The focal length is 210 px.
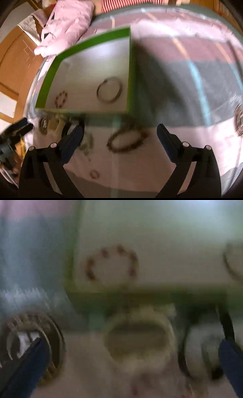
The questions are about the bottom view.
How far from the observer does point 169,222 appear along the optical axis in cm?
26.2

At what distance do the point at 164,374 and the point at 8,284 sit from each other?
196 millimetres

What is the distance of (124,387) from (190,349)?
7.8 centimetres

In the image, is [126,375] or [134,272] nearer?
[126,375]

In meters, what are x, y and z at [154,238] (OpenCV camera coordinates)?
(0.040, -0.075, 0.250)

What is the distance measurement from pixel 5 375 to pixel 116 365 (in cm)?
13.0

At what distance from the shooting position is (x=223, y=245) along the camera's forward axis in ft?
0.836

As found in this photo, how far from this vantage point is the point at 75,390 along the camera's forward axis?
0.184 m

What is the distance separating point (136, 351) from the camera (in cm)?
20.2

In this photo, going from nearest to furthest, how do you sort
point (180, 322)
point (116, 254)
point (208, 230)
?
point (180, 322) → point (116, 254) → point (208, 230)

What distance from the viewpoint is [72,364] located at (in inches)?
7.60

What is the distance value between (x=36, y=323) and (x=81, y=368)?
65 millimetres

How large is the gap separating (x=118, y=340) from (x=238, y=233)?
0.232 metres

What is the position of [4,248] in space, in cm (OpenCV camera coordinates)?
(-15.2, -6.1, 23.2)

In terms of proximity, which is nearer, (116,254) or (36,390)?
(36,390)

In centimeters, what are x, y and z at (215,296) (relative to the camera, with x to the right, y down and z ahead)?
(8.1, -0.1, 16.7)

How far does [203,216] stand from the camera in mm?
271

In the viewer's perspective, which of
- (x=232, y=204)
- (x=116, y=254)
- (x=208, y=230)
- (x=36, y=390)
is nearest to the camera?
(x=36, y=390)

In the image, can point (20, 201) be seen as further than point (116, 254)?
Yes

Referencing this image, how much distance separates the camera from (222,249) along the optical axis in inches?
9.93

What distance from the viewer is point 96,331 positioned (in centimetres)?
20.7

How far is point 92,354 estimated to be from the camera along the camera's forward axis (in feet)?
0.651

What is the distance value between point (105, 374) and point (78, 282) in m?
0.099
